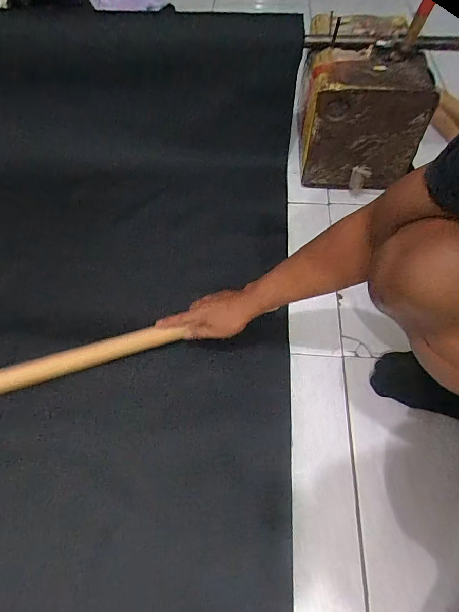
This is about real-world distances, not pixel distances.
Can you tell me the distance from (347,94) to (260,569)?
2.702 feet

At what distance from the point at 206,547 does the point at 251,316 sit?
1.157ft

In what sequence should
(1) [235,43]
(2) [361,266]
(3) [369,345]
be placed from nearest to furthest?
(2) [361,266]
(3) [369,345]
(1) [235,43]

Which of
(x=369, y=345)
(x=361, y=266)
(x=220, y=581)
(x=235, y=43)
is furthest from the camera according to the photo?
(x=235, y=43)

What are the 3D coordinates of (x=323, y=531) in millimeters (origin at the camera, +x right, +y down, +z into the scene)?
(133, 319, 519)

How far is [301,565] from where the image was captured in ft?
1.643

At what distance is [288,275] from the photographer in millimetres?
521

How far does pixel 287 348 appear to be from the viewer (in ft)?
2.201

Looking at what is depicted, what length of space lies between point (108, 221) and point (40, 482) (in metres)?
0.701

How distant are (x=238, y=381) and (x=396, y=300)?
1.243ft

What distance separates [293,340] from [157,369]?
0.829 ft

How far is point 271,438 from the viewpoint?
0.636 metres

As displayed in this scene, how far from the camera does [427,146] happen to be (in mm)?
860

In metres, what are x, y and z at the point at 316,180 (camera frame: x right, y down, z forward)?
(0.205, -0.297, 0.871)

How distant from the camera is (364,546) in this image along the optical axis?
1.676ft

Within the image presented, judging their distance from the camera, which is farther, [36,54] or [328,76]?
[36,54]

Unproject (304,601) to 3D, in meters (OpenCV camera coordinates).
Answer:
(0.098, 0.389, 0.482)

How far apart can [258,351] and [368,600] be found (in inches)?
15.02

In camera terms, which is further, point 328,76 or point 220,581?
point 328,76

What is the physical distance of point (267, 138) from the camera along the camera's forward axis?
1.009m

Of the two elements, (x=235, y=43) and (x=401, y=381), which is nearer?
(x=401, y=381)

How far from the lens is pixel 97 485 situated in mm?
585

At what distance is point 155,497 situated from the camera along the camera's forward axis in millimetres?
587
